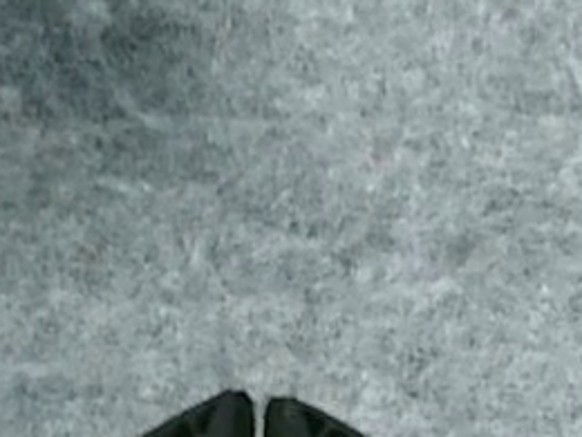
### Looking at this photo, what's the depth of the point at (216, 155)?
Roughly 0.177m from the viewpoint.

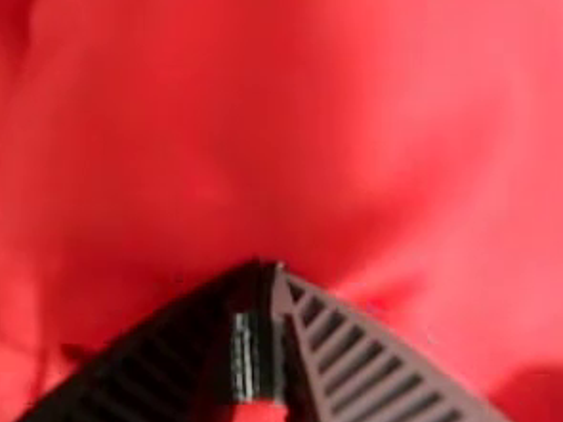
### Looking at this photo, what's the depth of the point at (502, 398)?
Roughly 0.143m from the viewpoint.

